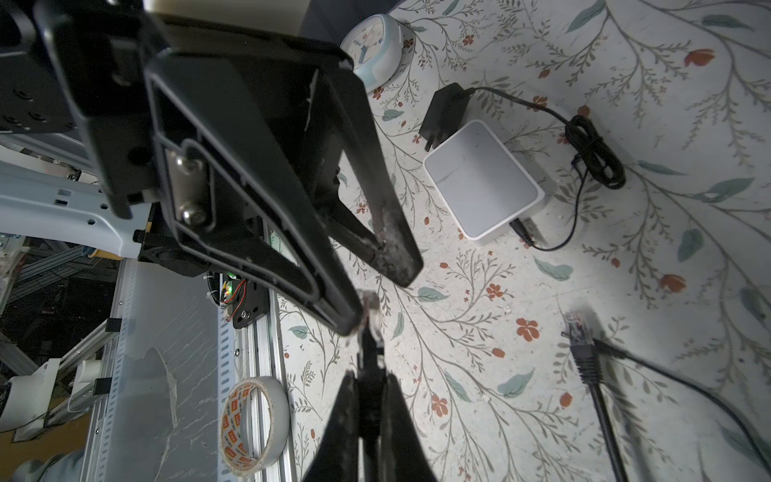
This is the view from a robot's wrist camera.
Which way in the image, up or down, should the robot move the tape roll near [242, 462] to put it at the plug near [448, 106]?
up
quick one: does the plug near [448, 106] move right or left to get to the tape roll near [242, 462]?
left
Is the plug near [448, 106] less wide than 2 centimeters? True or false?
false
